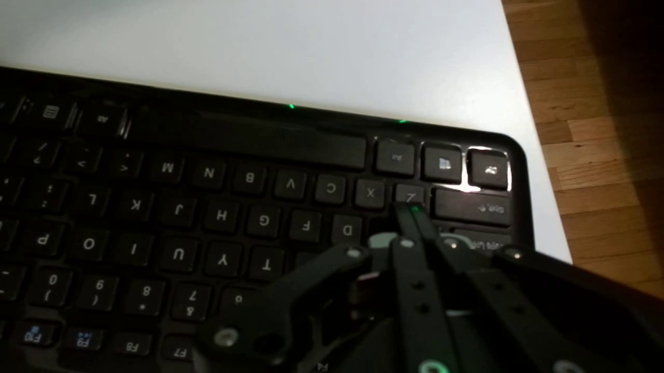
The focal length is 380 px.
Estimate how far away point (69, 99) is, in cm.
18.1
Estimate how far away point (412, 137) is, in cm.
19.2
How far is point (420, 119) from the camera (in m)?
0.208
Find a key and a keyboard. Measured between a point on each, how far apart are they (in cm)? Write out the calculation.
Key: at (49, 286), depth: about 15.5 cm
Keyboard: at (178, 192), depth: about 17.3 cm
Difference in the image plane: about 5.9 cm
Depth difference = 17.3 - 15.5 = 1.8 cm
Straight-line distance = sqrt(difference in the image plane^2 + depth difference^2) = sqrt(5.9^2 + 1.8^2) = 6.2 cm
